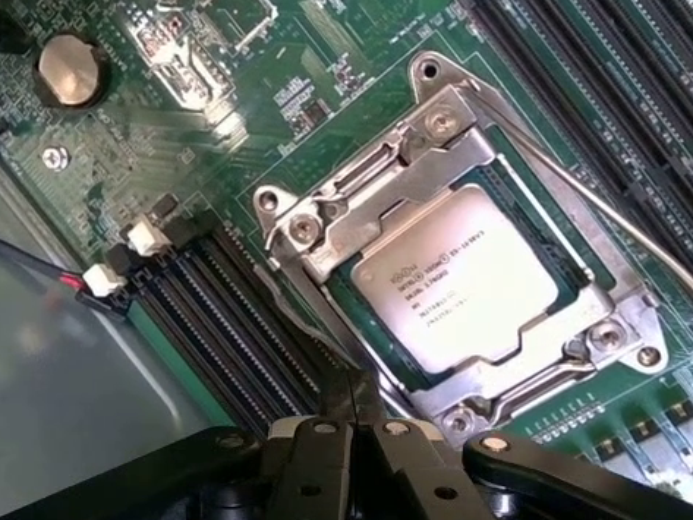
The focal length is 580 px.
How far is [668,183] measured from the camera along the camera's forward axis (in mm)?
143

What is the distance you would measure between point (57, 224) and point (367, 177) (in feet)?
0.337

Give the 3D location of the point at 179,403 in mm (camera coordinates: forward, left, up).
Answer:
(182, 53, -46)

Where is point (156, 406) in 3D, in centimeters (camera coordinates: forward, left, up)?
(17.5, 5.9, -4.5)

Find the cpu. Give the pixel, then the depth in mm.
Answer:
(475,280), 154 mm

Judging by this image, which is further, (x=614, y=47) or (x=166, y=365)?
(x=166, y=365)

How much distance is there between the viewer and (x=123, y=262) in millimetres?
157

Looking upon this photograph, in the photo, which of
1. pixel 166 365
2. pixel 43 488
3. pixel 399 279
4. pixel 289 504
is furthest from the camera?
pixel 166 365

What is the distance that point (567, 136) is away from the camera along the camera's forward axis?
0.146 metres

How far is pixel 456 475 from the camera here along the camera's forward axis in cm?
9.6

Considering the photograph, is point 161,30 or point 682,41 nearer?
point 682,41

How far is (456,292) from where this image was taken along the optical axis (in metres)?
0.155

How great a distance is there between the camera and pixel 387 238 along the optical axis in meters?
0.156

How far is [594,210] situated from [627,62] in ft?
0.118

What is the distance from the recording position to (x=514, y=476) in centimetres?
10.1

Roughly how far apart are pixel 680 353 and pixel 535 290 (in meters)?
0.043

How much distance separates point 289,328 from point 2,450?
8.0 centimetres

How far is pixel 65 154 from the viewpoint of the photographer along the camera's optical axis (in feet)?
0.563
